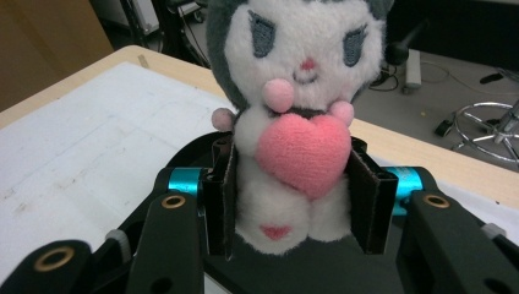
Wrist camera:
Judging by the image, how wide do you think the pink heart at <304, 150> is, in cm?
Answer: 2.7 cm, roughly.
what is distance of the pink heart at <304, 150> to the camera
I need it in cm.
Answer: The camera is 7.6 cm from the pink heart at <304, 150>.
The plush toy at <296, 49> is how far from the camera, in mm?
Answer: Maybe 74 mm.
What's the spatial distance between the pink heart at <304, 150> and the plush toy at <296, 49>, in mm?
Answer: My estimate is 28 mm.
